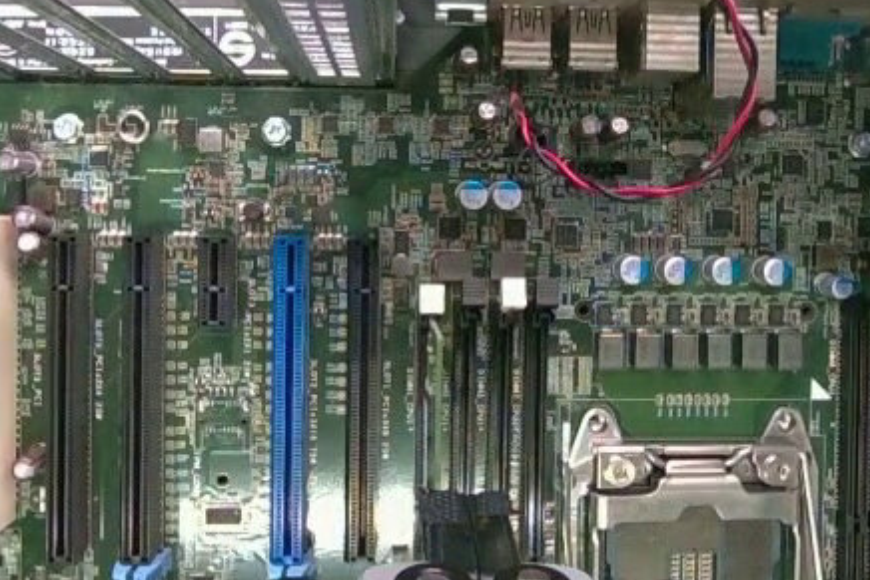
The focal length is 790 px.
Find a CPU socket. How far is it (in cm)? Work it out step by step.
Location: (701, 503)
Endpoints: (580, 521), (821, 519)
Size in the image = √((821 − 580)² + (521 − 519)²) = 241 px
Actual size ≈ 7.1 cm
Distance from the camera = focal length × actual size / size in the image = 790 × 7.1 / 241 = 23.3 cm
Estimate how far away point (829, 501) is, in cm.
23.4
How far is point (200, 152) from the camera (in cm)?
22.5
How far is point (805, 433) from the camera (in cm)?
23.2
